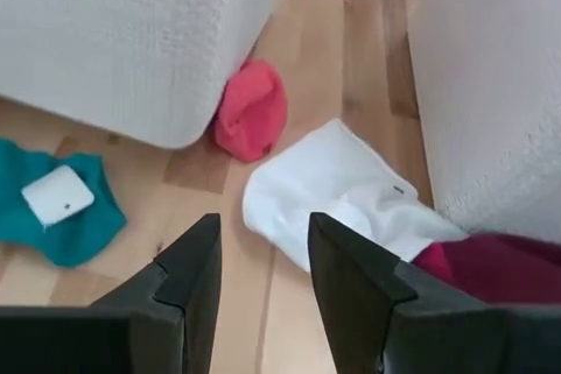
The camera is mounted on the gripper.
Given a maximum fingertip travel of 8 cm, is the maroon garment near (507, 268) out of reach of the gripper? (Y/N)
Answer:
Y
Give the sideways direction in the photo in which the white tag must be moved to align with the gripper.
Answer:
right
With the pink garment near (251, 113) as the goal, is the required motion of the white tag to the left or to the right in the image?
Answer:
right
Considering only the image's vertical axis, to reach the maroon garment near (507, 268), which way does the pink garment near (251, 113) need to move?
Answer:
down
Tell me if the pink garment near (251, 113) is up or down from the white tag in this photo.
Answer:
up
